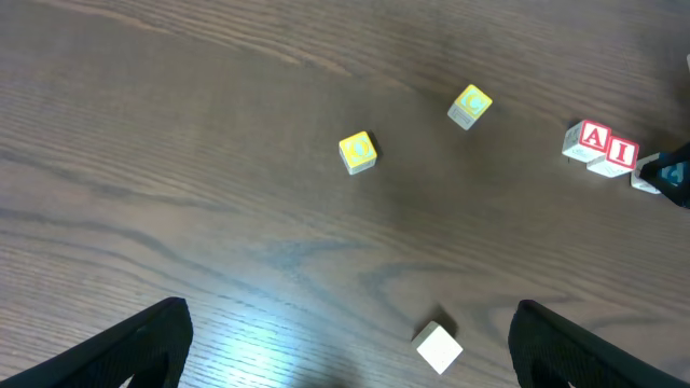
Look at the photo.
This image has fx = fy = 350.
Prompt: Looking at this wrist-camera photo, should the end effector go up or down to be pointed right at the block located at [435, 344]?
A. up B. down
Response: B

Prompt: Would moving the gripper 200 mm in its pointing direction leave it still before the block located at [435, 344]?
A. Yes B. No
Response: B

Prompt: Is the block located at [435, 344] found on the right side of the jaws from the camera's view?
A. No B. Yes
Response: B

